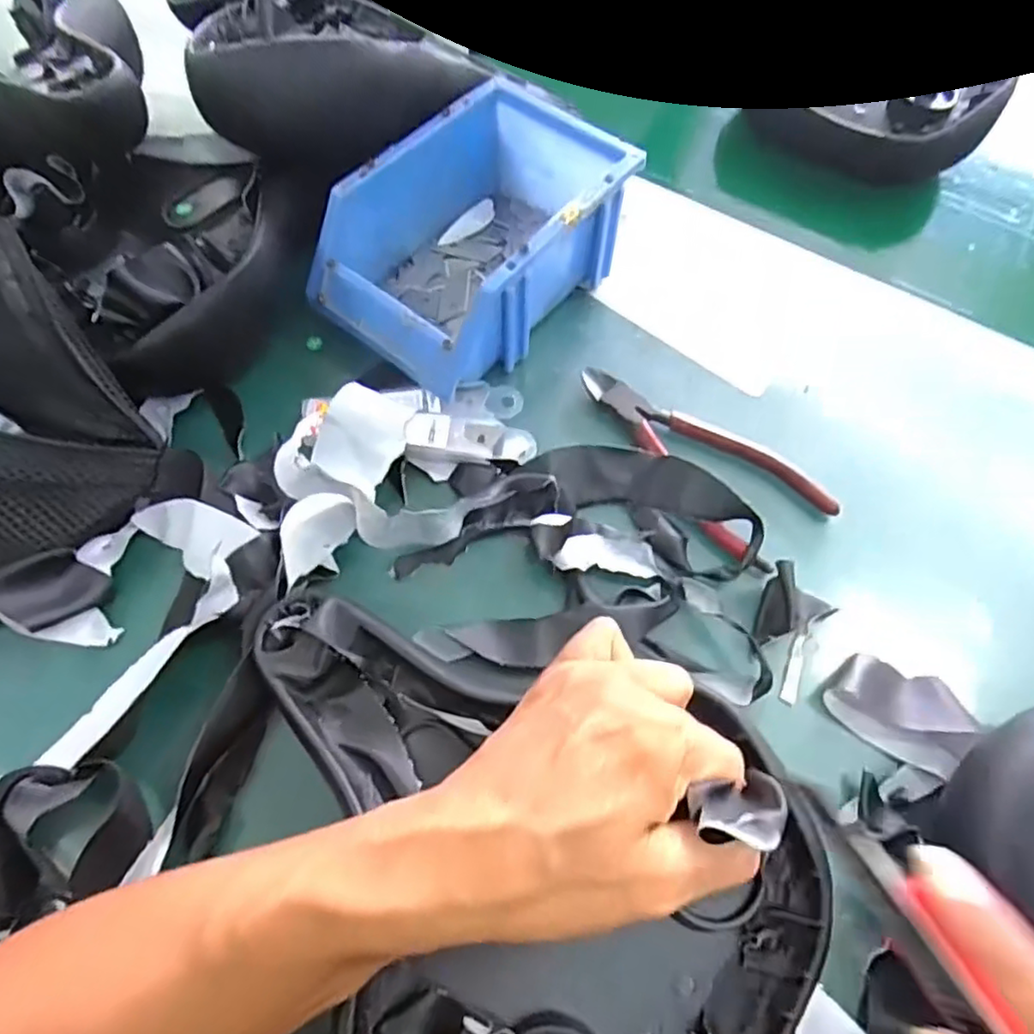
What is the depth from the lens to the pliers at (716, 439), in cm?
37.3
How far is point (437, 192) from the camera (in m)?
0.356
